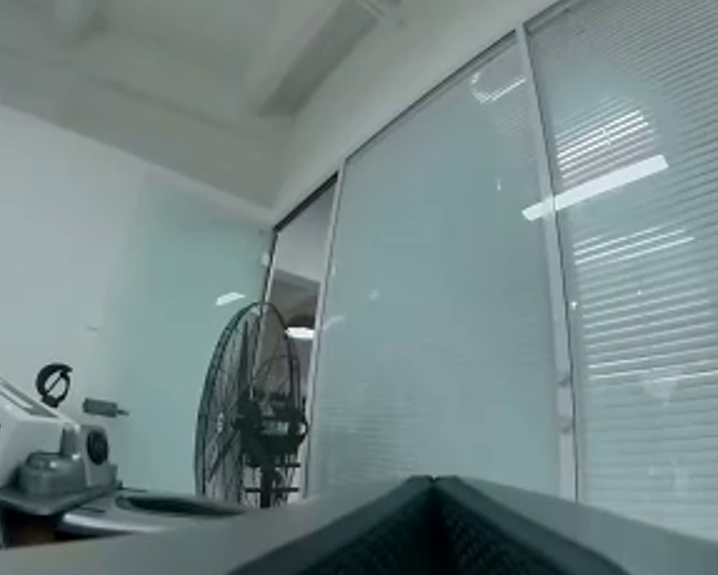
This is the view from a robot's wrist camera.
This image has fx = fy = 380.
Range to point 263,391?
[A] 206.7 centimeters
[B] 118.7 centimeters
B

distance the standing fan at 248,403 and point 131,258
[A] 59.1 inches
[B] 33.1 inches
A

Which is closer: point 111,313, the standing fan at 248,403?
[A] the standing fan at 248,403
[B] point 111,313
A

